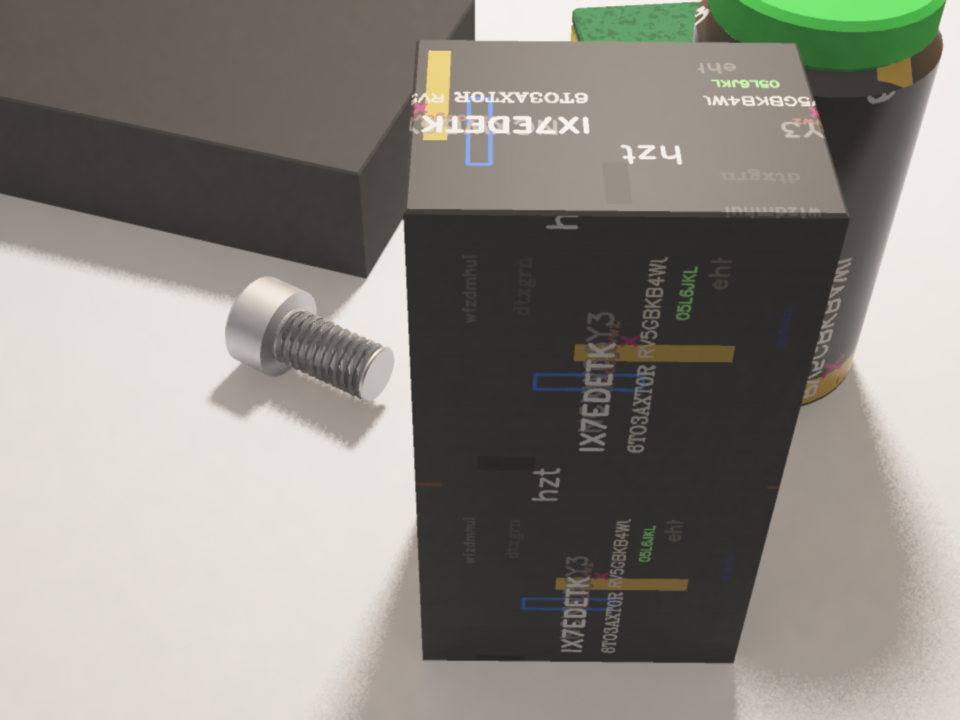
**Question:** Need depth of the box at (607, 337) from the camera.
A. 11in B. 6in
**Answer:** A

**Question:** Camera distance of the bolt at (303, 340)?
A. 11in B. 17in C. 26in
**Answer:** B

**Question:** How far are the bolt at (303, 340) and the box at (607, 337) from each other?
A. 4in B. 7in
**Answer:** B

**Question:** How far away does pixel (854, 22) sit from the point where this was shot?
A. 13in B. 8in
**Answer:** A

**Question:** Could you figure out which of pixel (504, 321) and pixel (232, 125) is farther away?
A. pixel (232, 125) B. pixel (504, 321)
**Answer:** A

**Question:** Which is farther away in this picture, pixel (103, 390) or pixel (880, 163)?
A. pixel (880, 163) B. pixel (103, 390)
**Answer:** B

